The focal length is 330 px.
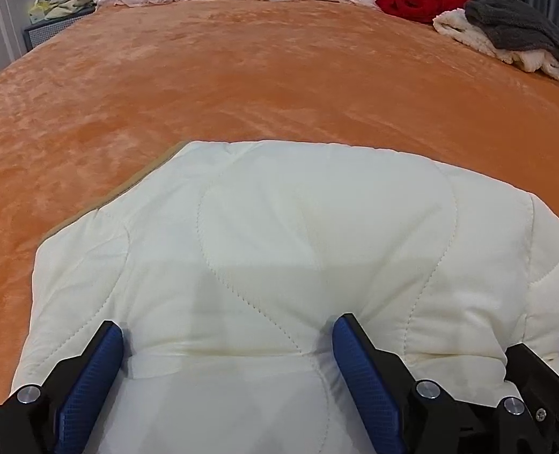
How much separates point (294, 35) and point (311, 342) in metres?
0.555

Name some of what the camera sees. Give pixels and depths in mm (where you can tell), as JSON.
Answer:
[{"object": "grey cloth", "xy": [517, 27]}, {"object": "orange bedspread", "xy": [227, 84], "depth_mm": 342}, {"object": "cream fleece", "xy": [464, 30], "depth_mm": 733}, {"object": "cream quilted garment", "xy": [308, 256], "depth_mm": 116}]

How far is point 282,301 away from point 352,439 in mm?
51

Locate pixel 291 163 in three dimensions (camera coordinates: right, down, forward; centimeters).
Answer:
(0.5, -2.6, 13.4)

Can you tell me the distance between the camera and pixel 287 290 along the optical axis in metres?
0.110

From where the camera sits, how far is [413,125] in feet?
1.000

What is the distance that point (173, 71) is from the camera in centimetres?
37.3

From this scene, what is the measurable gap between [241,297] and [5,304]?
0.486 ft

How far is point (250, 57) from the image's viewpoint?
414 mm

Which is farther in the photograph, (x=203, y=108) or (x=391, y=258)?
(x=203, y=108)

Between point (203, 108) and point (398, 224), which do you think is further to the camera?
point (203, 108)

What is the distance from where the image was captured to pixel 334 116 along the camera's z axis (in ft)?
0.992

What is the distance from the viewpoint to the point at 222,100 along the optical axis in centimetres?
31.4

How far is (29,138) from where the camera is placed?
25.8 cm

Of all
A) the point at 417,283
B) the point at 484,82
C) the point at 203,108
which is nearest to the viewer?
the point at 417,283

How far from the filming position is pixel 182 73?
0.368m

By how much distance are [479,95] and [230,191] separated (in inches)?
18.80

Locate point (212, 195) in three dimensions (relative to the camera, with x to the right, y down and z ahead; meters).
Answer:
(-0.026, -0.013, 0.128)
